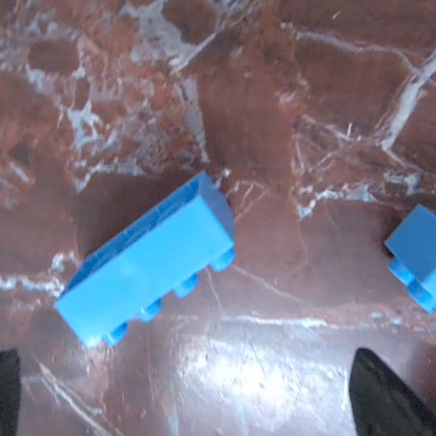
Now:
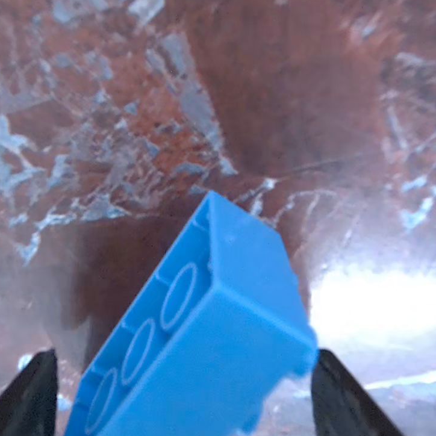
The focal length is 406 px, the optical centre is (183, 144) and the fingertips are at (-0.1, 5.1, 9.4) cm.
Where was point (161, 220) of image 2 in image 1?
[161, 182]
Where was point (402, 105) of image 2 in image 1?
[303, 143]
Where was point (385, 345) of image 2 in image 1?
[278, 292]
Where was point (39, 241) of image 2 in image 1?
[89, 179]
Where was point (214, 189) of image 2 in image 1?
[195, 169]
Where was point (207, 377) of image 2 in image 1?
[172, 247]
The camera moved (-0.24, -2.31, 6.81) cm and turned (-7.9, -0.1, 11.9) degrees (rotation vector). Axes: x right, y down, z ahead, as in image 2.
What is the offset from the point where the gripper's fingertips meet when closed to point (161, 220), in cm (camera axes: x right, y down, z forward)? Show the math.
Match in image 1: (161, 182)
Lens distortion: small
With the camera's turn undone = (161, 182) rotated by (7.9, 0.1, -11.9) degrees = (164, 130)
Parallax in y = 130 - 220 = -90 px
Pixels from centre = 130 - 144 = -14 px
Depth = (focal length · move down - pixels from centre · move ahead) / parallax = (406 · (-2.31) - (-14) · 6.81) / (-90) = (-937.86 - (-95.34)) / (-90) = -842.52 / (-90) = 9.4 cm
Right of the camera ≈ -0.5 cm
Down from the camera ≈ 1.6 cm
From the fingertips = (right, down, depth) - fingertips = (-0.5, 1.6, 9.4) - (-0.1, 5.1, 9.4) = (-0.4, -3.5, 0.0) cm
Between the fingers? no
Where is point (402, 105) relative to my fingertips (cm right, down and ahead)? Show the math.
Match in image 1: (303, 143)
Lens distortion: small
With the camera's turn undone = (303, 143) rotated by (7.9, 0.1, -11.9) degrees = (297, 62)
Parallax in x = 297 - 402 = -105 px
Pixels from centre = 297 - 183 = 114 px
Depth = (focal length · move right - pixels from centre · move ahead) / parallax = (406 · (-0.24) - 114 · 6.81) / (-105) = (-97.44 - 776.34) / (-105) = -873.78 / (-105) = 8.3 cm
Right of the camera = (x - centre x) · depth / focal length = (402 - 183) · 8.3 / 406 = 4.5 cm
Down from the camera = (y - centre y) · depth / focal length = (105 - 144) · 8.3 / 406 = -0.8 cm
From the fingertips = (right, down, depth) - fingertips = (4.5, -0.8, 8.3) - (-0.1, 5.1, 9.4) = (4.6, -5.9, -1.1) cm
Between the fingers? no
